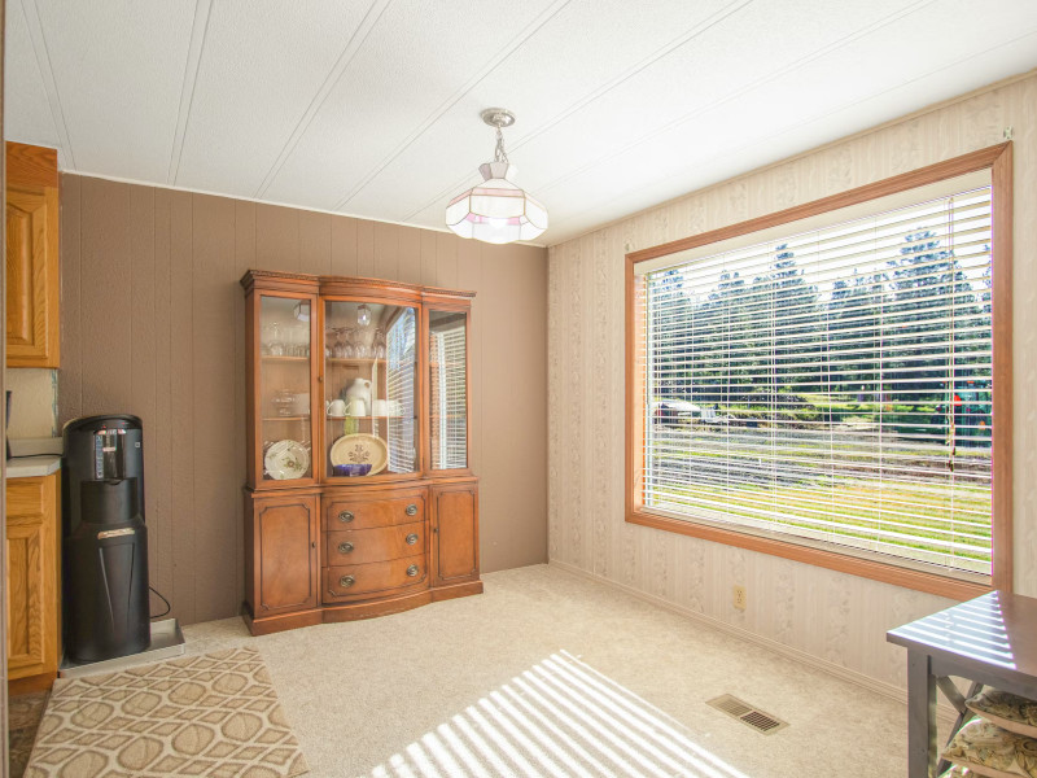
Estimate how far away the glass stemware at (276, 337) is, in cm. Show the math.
Edge pixels: (275, 322), (277, 356)
Physical size ≈ 19.7 cm
Size in pixels = √((277 − 275)² + (356 − 322)²) = 34 px
Focal length ≈ 630 px
Depth = focal length × physical size ÷ size in pixels = 630 × 19.7 ÷ 34 = 365.0 cm
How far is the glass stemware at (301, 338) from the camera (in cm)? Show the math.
Edge pixels: (300, 323), (300, 357)
Physical size ≈ 20.1 cm
Size in pixels = 357 − 323 = 34 px
Depth = focal length × physical size ÷ size in pixels = 630 × 20.1 ÷ 34 = 372.4 cm
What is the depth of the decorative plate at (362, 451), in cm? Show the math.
Edge pixels: (328, 454), (388, 454)
Physical size ≈ 37.0 cm
Size in pixels = 388 − 328 = 60 px
Depth = focal length × physical size ÷ size in pixels = 630 × 37.0 ÷ 60 = 388.5 cm
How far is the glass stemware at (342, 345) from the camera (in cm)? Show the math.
Edge pixels: (341, 327), (341, 358)
Physical size ≈ 19.1 cm
Size in pixels = 358 − 327 = 31 px
Depth = focal length × physical size ÷ size in pixels = 630 × 19.1 ÷ 31 = 388.2 cm
